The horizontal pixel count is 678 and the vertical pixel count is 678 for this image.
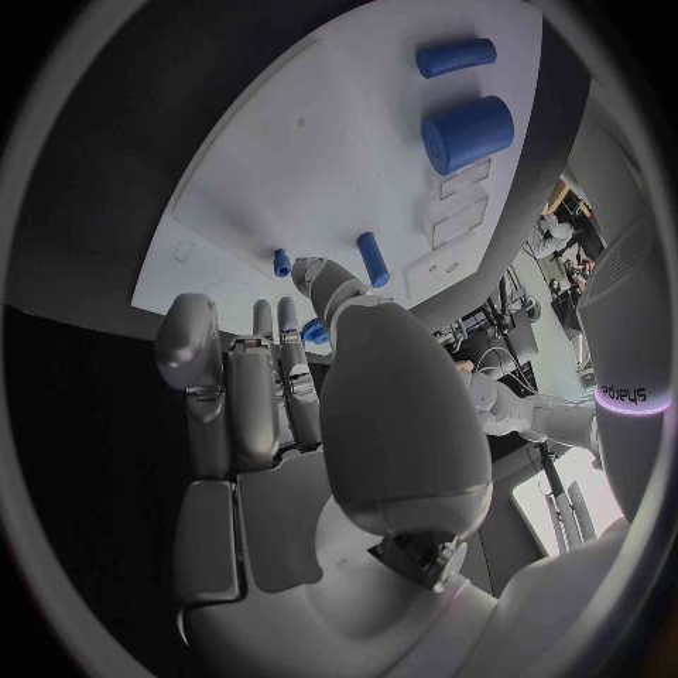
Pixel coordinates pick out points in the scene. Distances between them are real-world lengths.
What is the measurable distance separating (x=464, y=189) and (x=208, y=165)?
0.643 feet

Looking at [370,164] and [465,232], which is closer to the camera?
[370,164]

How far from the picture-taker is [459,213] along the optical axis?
14.6cm

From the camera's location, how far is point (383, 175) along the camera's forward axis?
4.73 inches

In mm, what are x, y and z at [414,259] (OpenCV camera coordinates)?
(104, -83, 226)

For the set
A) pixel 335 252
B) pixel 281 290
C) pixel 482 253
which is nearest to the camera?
pixel 335 252

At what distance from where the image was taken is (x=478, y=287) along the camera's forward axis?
1.433 ft

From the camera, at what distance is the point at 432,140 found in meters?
0.085

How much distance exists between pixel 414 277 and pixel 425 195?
120 millimetres

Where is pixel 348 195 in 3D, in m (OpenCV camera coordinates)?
(0.010, -0.085, 0.126)

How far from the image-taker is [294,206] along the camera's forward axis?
0.118 metres

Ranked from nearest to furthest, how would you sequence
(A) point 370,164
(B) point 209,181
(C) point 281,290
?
(B) point 209,181 < (A) point 370,164 < (C) point 281,290

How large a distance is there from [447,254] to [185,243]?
29.0 cm

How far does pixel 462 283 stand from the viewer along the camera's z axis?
368mm

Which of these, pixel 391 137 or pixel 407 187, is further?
pixel 407 187

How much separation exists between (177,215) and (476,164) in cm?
22.3

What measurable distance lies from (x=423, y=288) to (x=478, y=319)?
1.342 meters

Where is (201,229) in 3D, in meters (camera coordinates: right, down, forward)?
(-0.087, -0.057, 0.097)

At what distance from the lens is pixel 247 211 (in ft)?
0.343

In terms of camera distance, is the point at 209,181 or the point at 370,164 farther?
the point at 370,164

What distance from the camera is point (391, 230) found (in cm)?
17.3

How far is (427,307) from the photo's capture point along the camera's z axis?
16.48 inches

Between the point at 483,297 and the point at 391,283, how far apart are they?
1.774 ft
